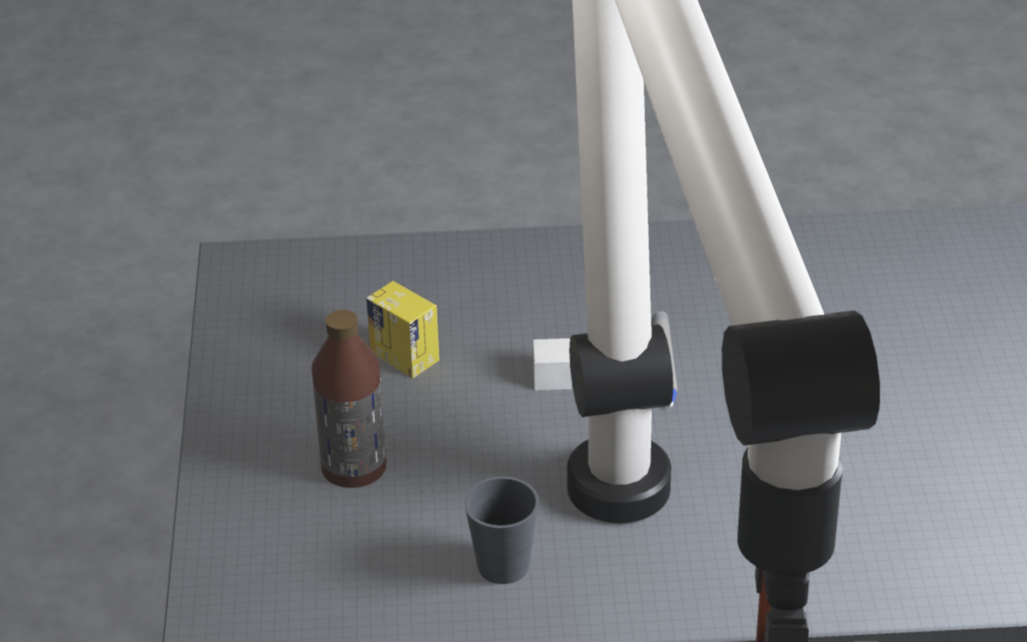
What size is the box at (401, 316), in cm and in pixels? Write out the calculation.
Real span ≈ 9.1 cm
Edge pixels: (400, 285), (405, 373)
Apparent span = sqrt((405 - 400)^2 + (373 - 285)^2) = 88 px
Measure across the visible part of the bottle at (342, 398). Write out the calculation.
Real span ≈ 6.5 cm
Edge pixels: (314, 401), (381, 395)
Apparent span = sqrt((381 - 314)^2 + (401 - 395)^2) = 67 px
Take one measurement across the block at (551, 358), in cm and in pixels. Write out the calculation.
Real span ≈ 5.1 cm
Edge pixels: (551, 339), (552, 389)
Apparent span = sqrt((552 - 551)^2 + (389 - 339)^2) = 50 px
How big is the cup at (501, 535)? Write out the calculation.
Real span ≈ 10.0 cm
Edge pixels: (501, 477), (501, 583)
Apparent span = 583 - 477 = 106 px
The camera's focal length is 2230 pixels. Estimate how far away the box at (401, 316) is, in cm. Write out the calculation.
Depth = focal length * real span / apparent span = 2230 * 9.1 / 88 = 230.6 cm
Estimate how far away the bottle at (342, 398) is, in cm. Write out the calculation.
Depth = focal length * real span / apparent span = 2230 * 6.5 / 67 = 216.3 cm
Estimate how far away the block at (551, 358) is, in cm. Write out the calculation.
Depth = focal length * real span / apparent span = 2230 * 5.1 / 50 = 227.5 cm
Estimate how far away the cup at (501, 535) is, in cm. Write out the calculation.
Depth = focal length * real span / apparent span = 2230 * 10.0 / 106 = 210.4 cm
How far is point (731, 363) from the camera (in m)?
1.447
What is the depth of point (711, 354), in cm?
235.9
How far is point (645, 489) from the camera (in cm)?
214.5
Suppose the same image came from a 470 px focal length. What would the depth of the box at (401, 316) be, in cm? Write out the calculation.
Depth = focal length * real span / apparent span = 470 * 9.1 / 88 = 48.6 cm
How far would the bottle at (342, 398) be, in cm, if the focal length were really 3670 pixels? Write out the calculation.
Depth = focal length * real span / apparent span = 3670 * 6.5 / 67 = 356.0 cm
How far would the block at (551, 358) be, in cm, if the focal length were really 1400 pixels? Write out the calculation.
Depth = focal length * real span / apparent span = 1400 * 5.1 / 50 = 142.8 cm
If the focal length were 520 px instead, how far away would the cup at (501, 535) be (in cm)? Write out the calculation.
Depth = focal length * real span / apparent span = 520 * 10.0 / 106 = 49.1 cm
